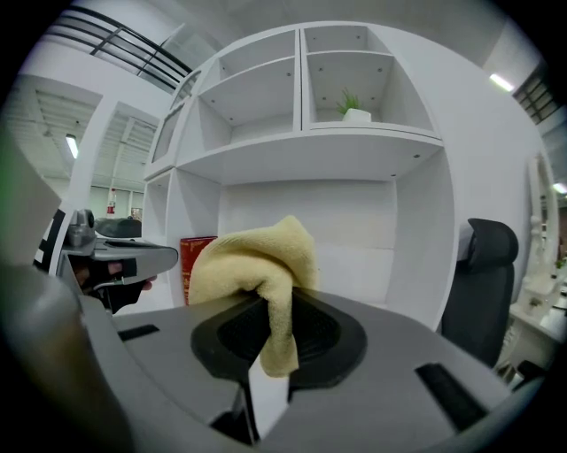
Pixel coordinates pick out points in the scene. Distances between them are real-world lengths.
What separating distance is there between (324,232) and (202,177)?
19.72 inches

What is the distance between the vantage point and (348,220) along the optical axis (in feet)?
1.409

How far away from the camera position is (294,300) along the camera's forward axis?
0.090 metres

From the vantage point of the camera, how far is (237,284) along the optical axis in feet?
0.297

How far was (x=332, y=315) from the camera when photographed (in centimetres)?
5.9

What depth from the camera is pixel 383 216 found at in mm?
388

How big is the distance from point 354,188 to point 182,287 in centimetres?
68.6

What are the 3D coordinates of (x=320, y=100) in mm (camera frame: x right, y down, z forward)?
(138, -460, 387)

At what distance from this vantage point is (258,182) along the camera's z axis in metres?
0.540

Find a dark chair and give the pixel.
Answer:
(485, 264)

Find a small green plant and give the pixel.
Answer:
(354, 104)

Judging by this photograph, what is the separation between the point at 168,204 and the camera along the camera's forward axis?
339mm

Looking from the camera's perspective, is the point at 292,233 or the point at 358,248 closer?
the point at 292,233

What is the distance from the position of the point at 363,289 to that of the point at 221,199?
0.715 m

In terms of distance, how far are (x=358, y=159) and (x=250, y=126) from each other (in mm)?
528

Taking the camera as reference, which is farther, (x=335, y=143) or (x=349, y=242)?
(x=349, y=242)

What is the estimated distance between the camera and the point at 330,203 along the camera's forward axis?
17.72 inches

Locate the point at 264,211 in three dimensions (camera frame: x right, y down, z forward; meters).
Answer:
(-0.076, -0.049, 0.532)

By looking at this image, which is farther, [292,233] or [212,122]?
[212,122]
